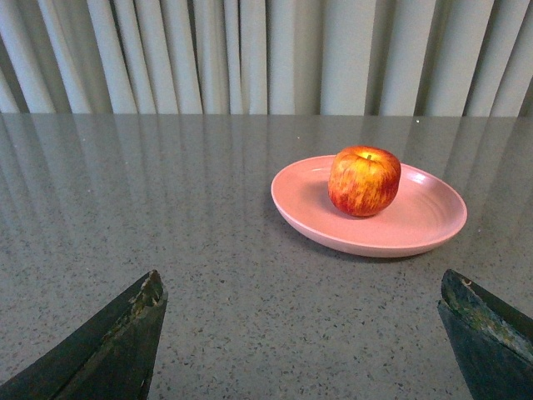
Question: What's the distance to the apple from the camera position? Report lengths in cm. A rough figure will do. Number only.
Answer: 31

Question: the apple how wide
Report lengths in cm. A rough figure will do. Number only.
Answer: 7

